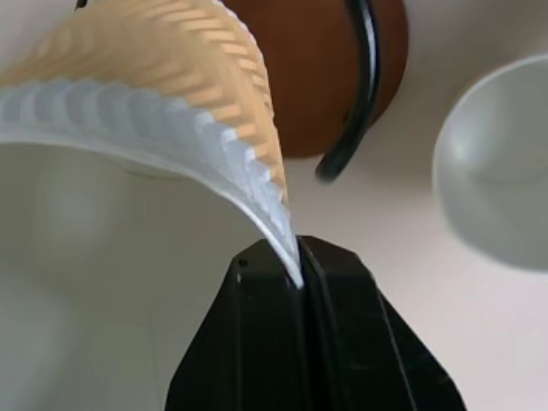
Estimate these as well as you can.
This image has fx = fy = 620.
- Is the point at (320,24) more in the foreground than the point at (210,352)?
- No
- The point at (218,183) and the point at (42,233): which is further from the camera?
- The point at (42,233)
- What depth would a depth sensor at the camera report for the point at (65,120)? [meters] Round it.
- 0.08 meters
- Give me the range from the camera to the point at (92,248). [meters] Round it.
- 0.15 meters
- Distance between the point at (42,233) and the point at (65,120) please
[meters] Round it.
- 0.07 meters
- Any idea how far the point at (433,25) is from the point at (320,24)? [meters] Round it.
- 0.05 meters
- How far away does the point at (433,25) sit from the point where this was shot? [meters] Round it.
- 0.28 meters
